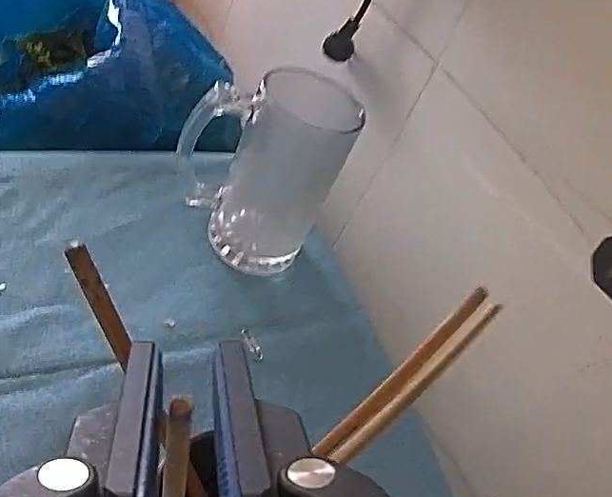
From the lens, the point at (559, 67) is about 43.4cm away.
Relative to the camera, the point at (437, 432) is deeper than the point at (515, 266) by 8.6cm.
The camera sees the point at (178, 328) at a depth of 41.0cm.
In the real scene, the point at (92, 70) and the point at (515, 266) are separated by 42.8cm, point to point.
The camera is separated from the point at (409, 464) by 41.2cm.
The distance from the camera to the point at (92, 70) is 50.8cm.
The depth of the point at (504, 371) is 50.8cm.
